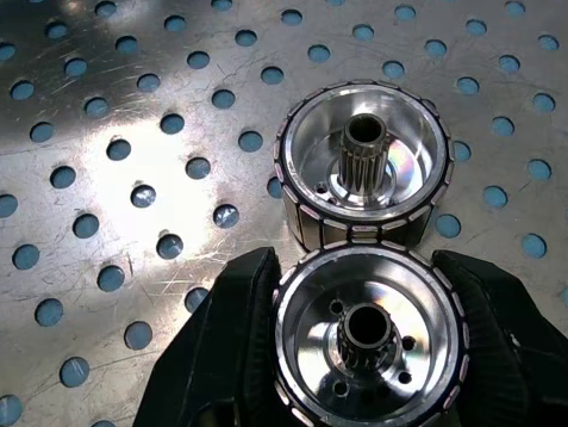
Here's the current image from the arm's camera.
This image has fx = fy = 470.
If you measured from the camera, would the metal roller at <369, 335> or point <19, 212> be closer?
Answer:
the metal roller at <369, 335>
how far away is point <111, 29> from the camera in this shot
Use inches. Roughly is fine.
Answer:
6 inches
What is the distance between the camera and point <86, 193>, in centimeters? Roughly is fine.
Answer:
12 centimeters
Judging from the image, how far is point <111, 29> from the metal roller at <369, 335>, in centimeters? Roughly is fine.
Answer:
12 centimeters
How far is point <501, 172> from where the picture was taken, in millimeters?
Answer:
120 millimeters
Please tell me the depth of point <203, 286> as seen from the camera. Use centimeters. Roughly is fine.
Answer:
11 centimeters
